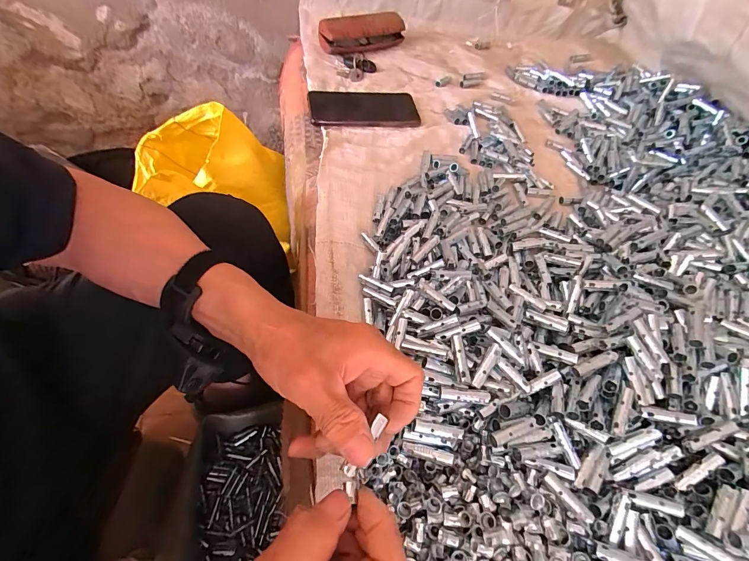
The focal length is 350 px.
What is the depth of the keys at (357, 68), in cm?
59.8
